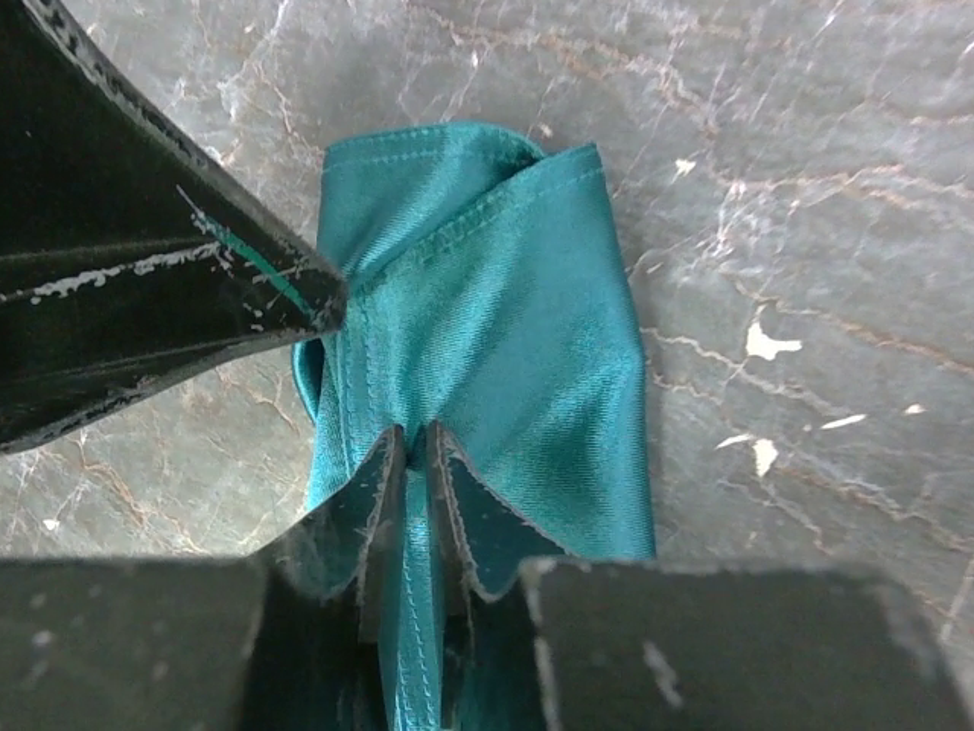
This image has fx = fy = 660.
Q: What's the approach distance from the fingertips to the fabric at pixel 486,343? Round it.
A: Approximately 2 centimetres
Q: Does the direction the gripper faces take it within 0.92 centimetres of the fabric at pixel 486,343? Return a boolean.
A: False
